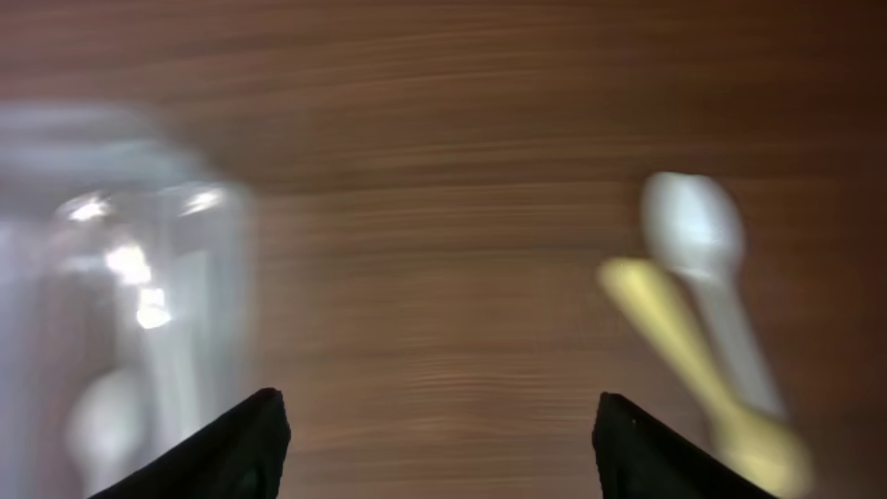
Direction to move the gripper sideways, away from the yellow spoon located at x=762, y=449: left.
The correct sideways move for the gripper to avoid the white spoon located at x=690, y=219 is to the left.
